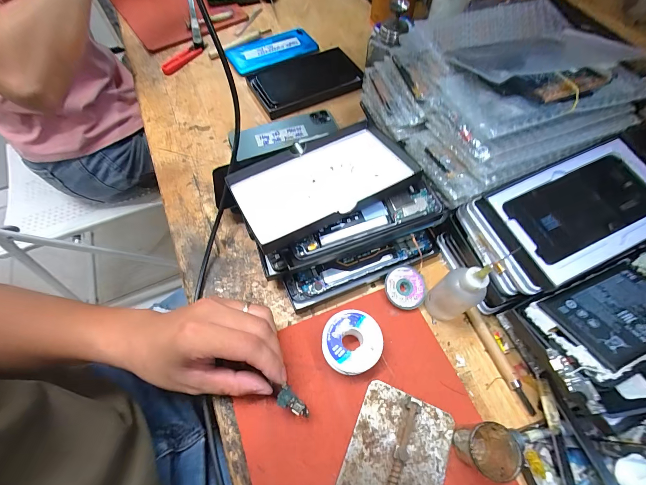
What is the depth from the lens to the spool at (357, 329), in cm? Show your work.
Edge pixels: (352, 309), (352, 375)
Actual size across the line of sight ≈ 6.4 cm
Size in pixels = 375 - 309 = 66 px
Focal length ≈ 300 px
Depth = focal length * actual size / size in pixels = 300 * 6.4 / 66 = 29.1 cm
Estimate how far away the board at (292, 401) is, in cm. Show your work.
Edge pixels: (280, 387), (307, 417)
Actual size across the line of sight ≈ 3.4 cm
Size in pixels = sqrt((307 - 280)^2 + (417 - 387)^2) = 40 px
Depth = focal length * actual size / size in pixels = 300 * 3.4 / 40 = 25.5 cm
